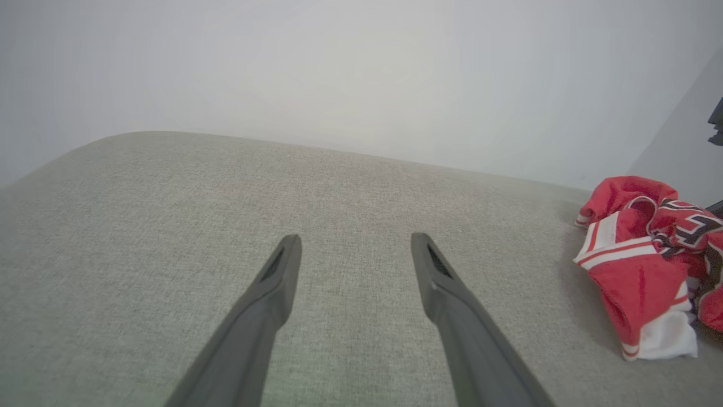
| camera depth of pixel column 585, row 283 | 221 mm |
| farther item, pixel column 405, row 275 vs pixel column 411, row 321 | Pixel column 405, row 275 |
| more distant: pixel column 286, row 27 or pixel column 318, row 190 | Pixel column 286, row 27 |
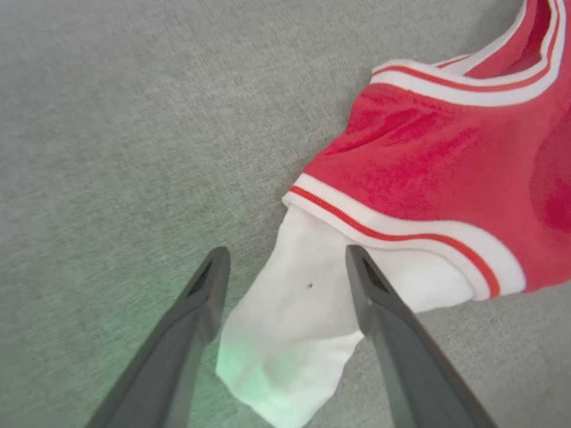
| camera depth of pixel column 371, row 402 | 143 mm |
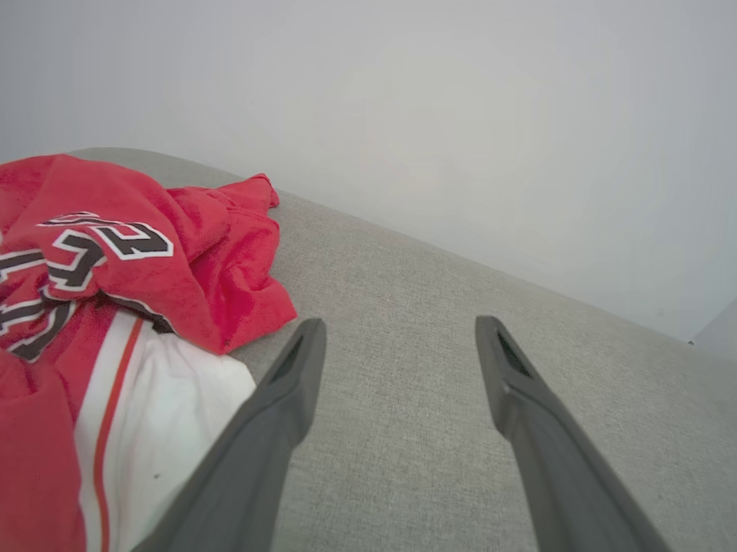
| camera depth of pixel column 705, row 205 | 523 mm |
